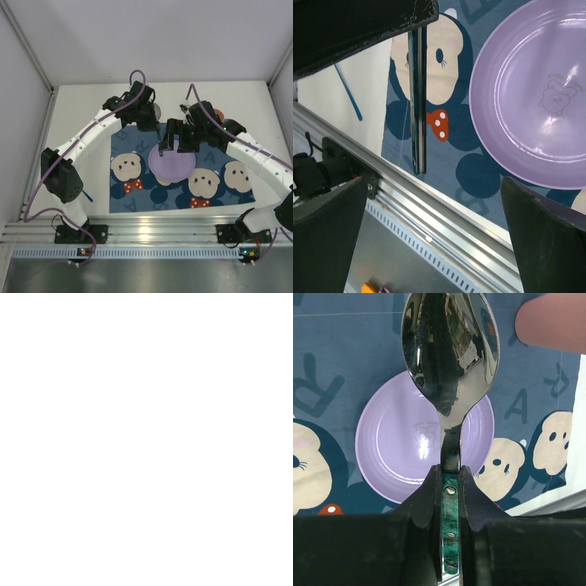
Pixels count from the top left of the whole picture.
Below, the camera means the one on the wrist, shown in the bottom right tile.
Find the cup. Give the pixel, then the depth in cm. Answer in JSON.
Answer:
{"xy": [574, 320], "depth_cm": 24.9}

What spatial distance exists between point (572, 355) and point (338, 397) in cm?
39.1

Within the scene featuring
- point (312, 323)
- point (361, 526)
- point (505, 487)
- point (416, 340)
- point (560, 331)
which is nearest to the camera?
point (361, 526)

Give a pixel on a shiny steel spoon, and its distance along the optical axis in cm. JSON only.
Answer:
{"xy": [449, 348], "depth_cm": 10.5}

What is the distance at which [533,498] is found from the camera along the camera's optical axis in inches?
19.94

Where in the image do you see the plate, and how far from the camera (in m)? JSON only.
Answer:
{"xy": [391, 446], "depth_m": 0.326}

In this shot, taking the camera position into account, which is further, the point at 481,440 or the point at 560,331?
the point at 481,440

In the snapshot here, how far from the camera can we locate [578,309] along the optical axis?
243 millimetres

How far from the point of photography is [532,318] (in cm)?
30.9

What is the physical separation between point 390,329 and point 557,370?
294mm

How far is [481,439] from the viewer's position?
370 millimetres

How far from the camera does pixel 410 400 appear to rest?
31.5cm

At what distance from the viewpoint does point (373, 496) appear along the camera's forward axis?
345 millimetres

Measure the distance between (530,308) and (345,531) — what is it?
14.29 inches

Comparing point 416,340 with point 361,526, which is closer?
point 361,526

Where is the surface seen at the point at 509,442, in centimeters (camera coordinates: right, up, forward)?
(12.5, -0.6, 41.8)

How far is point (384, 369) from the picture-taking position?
0.291 meters

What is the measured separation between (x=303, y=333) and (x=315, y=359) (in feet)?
0.087

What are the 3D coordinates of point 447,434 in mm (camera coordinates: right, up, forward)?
(5, 2, 128)

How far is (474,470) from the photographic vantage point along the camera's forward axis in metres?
0.374
